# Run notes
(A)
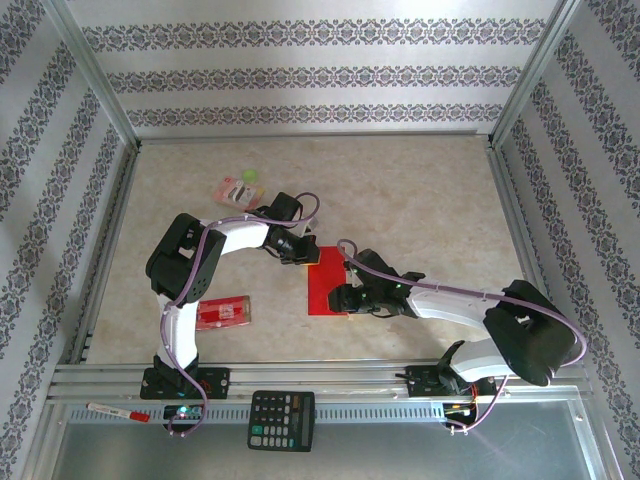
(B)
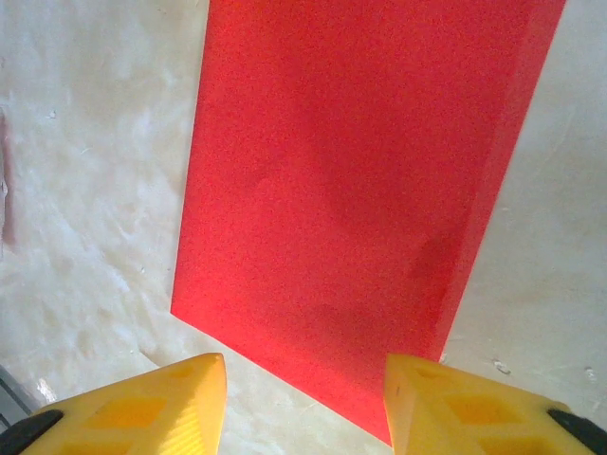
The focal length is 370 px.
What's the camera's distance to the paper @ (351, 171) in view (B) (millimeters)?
103 millimeters
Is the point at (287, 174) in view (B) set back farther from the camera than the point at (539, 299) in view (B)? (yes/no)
Yes
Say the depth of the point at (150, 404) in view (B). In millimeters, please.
70 millimeters
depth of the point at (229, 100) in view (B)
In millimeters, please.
122 millimeters
